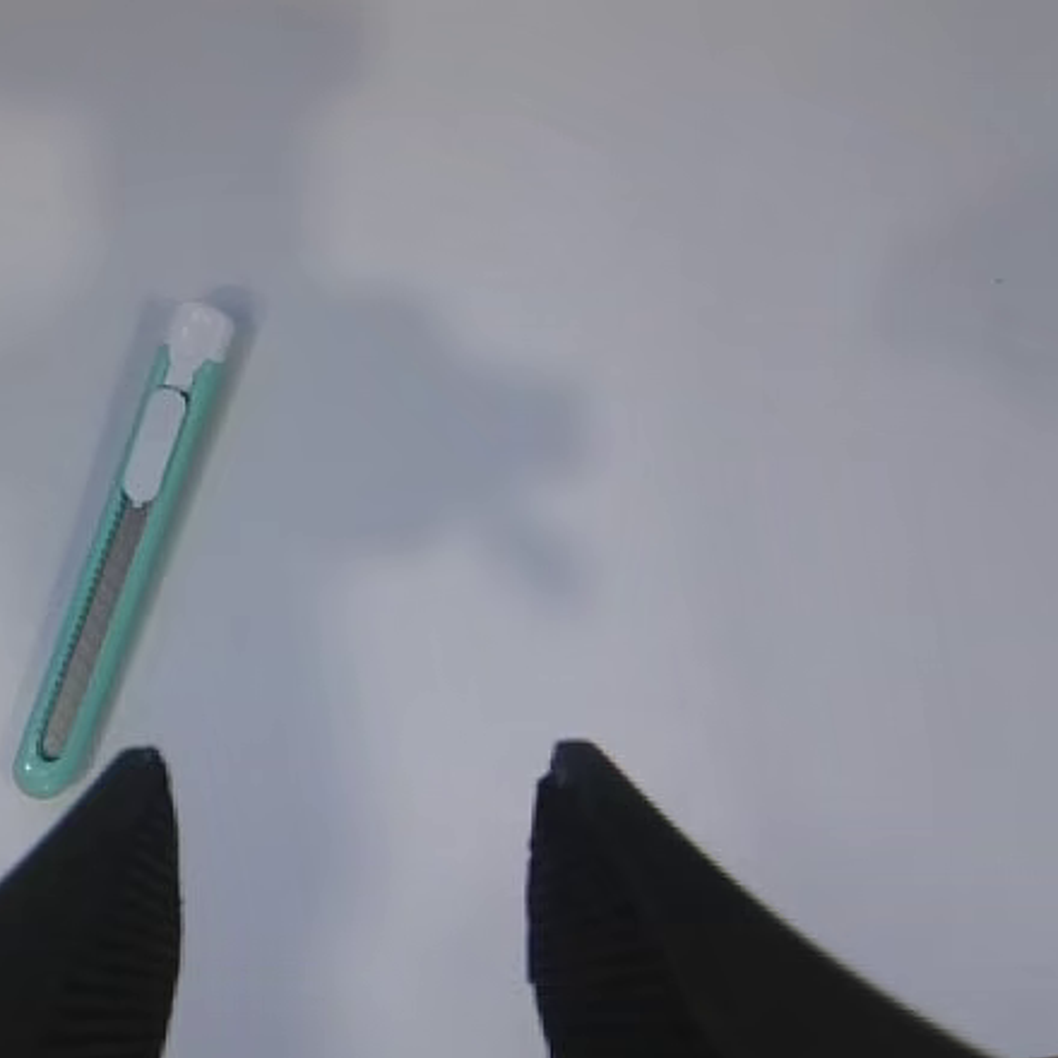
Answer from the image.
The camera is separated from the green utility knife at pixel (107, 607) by 29 cm.
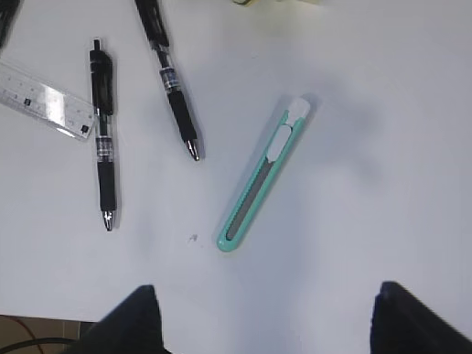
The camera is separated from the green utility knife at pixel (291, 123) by 33 cm.
